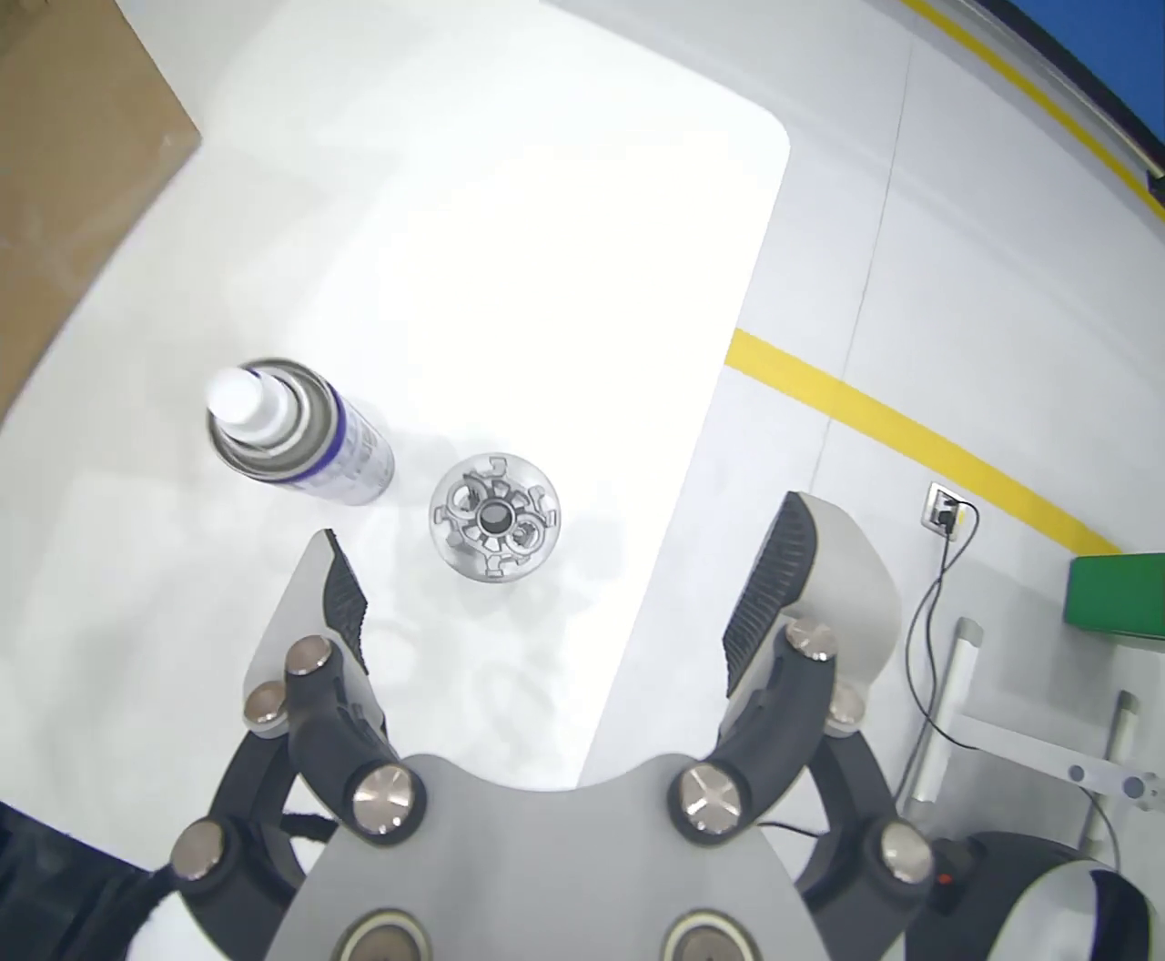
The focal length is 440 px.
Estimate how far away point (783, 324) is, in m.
1.03
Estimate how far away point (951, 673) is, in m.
0.94
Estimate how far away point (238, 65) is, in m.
0.25
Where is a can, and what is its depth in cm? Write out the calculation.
Pixel: (296, 437)
Endpoints: (285, 487), (315, 373)
Size in the image = √((315 − 285)² + (487 − 373)²) = 118 px
True size ≈ 4.1 cm
Distance from the camera = focal length × true size / size in the image = 440 × 4.1 / 118 = 15.3 cm
